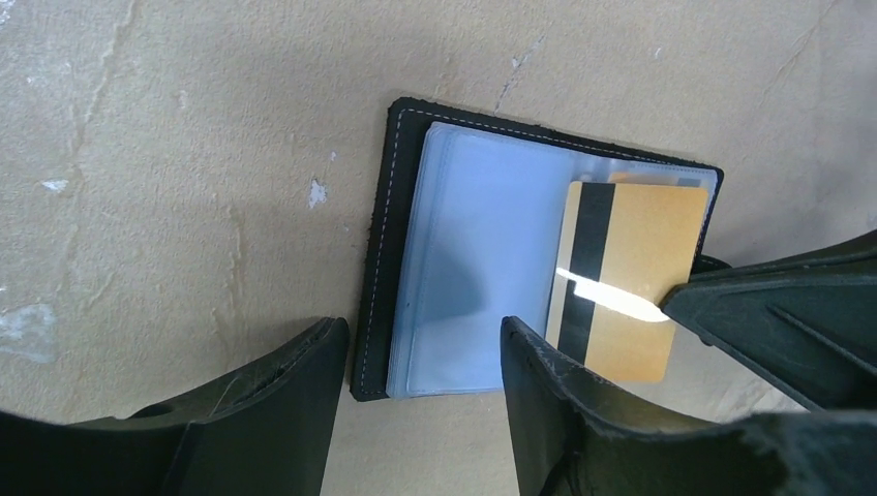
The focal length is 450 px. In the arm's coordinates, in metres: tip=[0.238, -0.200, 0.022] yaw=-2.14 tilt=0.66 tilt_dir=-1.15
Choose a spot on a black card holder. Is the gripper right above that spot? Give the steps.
Black card holder: at (412, 116)
Going straight down, the gripper lands at: (414, 318)
Offset right in the picture ≈ 0.001 m
Offset up in the picture ≈ 0.067 m
Picture right, in the arm's axes = (cos(yaw), sin(yaw)) = (cos(-2.14), sin(-2.14)) = (-0.539, -0.842)
Picture up, in the arm's axes = (-sin(yaw), cos(yaw)) = (0.842, -0.539)
Move = offset right * picture right + offset up * picture up = 0.001 * (-0.539, -0.842) + 0.067 * (0.842, -0.539) = (0.056, -0.037) m
New position = tip + move = (0.238, -0.200) + (0.056, -0.037) = (0.294, -0.237) m
Distance to move = sqrt(0.056^2 + (-0.037)^2) = 0.067 m
Lined up (within 0.02 m)? 0.067 >= 0.02, so no
